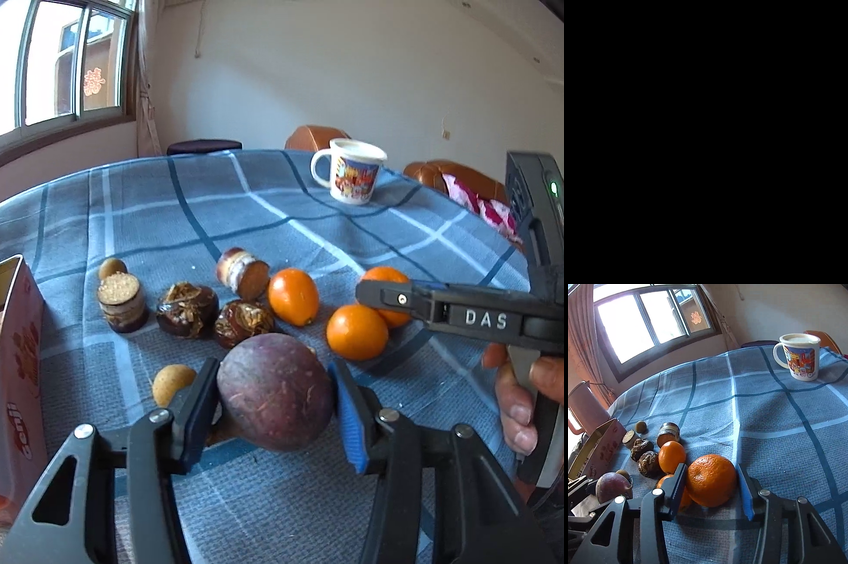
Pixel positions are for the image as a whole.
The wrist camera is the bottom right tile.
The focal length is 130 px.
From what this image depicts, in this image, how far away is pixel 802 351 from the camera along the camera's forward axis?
0.593 ft

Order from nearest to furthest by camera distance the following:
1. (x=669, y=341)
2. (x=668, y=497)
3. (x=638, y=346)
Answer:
(x=668, y=497) < (x=638, y=346) < (x=669, y=341)

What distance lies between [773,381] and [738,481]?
0.803 ft

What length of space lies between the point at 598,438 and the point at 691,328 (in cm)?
194.6

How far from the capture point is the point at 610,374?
2.999 ft

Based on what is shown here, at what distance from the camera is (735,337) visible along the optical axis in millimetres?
2086

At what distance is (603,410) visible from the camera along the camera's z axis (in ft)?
1.407

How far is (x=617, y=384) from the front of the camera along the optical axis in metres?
0.993

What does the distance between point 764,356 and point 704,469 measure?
0.340 metres

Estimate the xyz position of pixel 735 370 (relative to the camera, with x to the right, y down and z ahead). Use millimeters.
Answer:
(72, -144, 327)

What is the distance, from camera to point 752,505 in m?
0.065

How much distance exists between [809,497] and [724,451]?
111 millimetres

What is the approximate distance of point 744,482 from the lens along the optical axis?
0.287 feet

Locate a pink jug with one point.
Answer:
(584, 409)

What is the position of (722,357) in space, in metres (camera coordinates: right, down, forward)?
(0.041, -0.198, 0.352)

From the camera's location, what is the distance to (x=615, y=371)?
3.097ft

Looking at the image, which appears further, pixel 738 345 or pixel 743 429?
pixel 738 345

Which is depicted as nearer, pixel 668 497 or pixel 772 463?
pixel 668 497
